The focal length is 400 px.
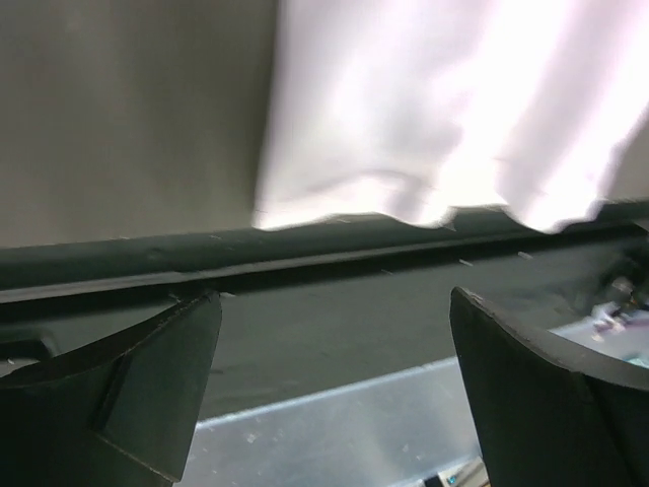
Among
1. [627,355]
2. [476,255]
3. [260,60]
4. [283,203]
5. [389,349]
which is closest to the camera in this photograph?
[260,60]

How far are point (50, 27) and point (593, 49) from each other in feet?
0.624

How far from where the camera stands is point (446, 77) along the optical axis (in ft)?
0.466

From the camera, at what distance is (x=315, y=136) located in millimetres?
143

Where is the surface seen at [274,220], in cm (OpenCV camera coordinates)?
(-2.2, -0.9, 16.0)

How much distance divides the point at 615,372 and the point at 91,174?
0.152 meters

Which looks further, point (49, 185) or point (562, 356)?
point (49, 185)

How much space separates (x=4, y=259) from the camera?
0.483 ft

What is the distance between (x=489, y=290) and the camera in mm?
288

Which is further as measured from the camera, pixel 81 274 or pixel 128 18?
pixel 81 274

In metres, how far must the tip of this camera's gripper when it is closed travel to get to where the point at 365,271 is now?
0.077

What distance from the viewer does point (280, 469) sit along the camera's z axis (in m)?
0.368

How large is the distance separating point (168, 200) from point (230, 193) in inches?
0.92

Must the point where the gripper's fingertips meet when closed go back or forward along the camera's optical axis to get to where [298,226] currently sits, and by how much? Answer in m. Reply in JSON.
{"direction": "forward", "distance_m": 0.035}

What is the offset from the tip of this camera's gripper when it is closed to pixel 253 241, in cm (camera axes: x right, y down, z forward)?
(-3.6, -2.0, 3.3)

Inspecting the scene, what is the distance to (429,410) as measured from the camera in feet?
1.363

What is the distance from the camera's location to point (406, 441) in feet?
1.510

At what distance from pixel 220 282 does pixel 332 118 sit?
98 mm

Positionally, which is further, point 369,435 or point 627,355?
point 627,355

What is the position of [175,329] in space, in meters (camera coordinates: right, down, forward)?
(-0.042, 0.023, 0.109)

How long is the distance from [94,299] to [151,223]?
50 mm

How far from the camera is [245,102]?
13.6 centimetres

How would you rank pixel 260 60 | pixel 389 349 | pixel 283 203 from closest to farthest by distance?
1. pixel 260 60
2. pixel 283 203
3. pixel 389 349

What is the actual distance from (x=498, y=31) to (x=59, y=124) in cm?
14.9

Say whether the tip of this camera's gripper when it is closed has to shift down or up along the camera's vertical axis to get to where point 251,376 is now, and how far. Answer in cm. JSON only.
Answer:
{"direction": "down", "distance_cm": 6.3}

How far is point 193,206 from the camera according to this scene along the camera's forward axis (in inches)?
6.14

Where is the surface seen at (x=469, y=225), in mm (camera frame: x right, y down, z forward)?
(83, -11, 236)
